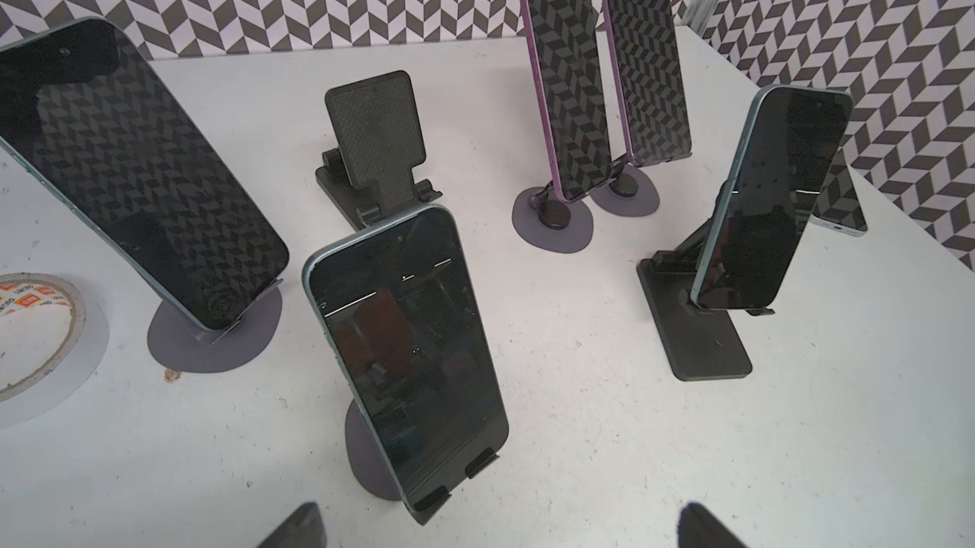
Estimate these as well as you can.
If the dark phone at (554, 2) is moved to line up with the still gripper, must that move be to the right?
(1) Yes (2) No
2
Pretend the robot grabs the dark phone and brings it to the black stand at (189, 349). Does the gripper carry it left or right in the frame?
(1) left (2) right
1
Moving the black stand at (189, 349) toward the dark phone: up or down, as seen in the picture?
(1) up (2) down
1
